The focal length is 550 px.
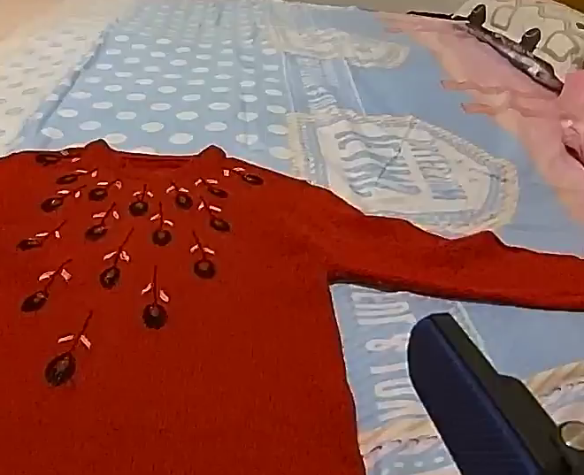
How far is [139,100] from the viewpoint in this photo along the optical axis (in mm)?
794

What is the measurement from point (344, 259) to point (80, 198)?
0.285 m

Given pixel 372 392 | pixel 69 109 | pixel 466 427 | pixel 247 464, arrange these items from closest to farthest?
pixel 466 427, pixel 247 464, pixel 372 392, pixel 69 109

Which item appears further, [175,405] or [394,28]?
[394,28]

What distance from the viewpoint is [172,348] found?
0.381 m

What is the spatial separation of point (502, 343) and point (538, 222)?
0.270 metres

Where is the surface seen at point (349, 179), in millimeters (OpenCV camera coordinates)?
(73, -71, 673)

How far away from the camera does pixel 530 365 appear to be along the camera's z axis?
39.3 cm

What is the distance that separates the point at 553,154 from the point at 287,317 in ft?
1.969

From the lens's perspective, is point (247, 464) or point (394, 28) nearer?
point (247, 464)

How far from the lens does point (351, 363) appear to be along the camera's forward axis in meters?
0.393

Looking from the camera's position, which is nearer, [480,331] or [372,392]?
[372,392]

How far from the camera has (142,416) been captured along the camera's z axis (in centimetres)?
32.0

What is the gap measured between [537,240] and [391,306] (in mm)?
250

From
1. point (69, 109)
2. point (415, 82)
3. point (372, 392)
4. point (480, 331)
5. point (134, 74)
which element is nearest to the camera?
point (372, 392)

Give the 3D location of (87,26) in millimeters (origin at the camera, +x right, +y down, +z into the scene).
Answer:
(-444, -463, 1071)

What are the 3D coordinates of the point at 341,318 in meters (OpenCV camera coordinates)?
(0.041, 0.066, 0.440)

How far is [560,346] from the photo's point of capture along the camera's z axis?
1.360 ft

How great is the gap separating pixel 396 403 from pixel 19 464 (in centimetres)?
24.0

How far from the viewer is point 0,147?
2.049 feet

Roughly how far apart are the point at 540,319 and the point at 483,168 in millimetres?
338

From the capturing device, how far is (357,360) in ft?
1.303

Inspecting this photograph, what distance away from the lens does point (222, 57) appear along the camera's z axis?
1.016m
